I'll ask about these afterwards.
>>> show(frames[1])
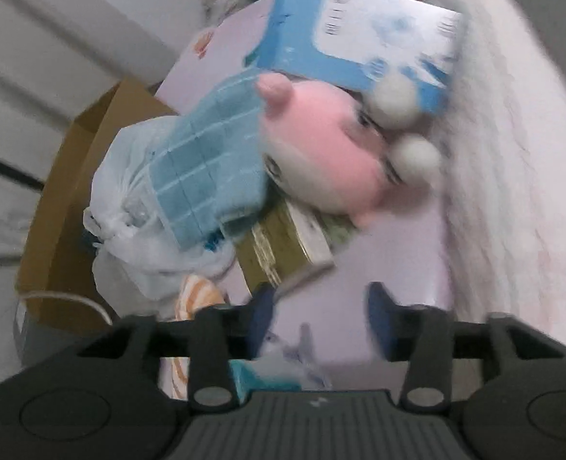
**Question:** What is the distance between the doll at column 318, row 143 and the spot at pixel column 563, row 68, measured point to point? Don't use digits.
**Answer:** one hundred forty-six millimetres

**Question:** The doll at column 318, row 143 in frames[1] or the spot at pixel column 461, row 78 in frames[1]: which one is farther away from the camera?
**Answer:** the doll at column 318, row 143 in frames[1]

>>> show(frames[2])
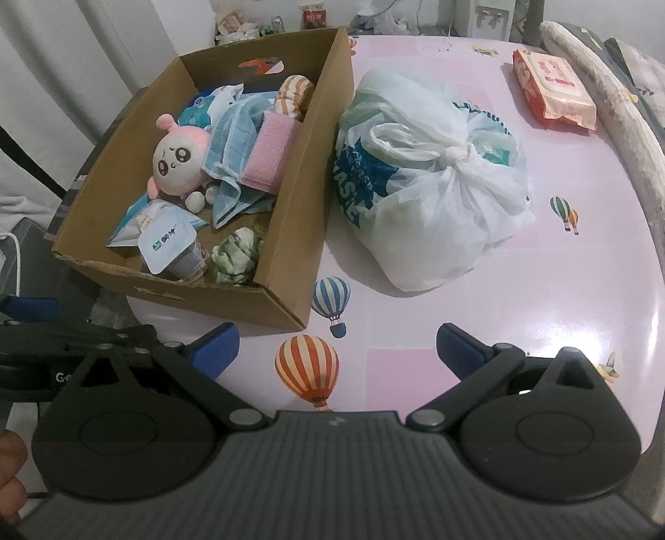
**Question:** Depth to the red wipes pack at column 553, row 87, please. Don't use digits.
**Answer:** three hundred fifty-seven millimetres

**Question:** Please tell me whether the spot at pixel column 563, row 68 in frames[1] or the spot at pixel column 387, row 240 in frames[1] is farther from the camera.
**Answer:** the spot at pixel column 387, row 240 in frames[1]

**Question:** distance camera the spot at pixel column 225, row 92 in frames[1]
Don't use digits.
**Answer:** two hundred eighty millimetres

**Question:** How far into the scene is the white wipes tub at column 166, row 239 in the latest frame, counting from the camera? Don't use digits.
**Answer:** two hundred ninety-two millimetres

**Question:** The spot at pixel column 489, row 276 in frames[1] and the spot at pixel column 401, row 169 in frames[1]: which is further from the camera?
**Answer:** the spot at pixel column 401, row 169 in frames[1]

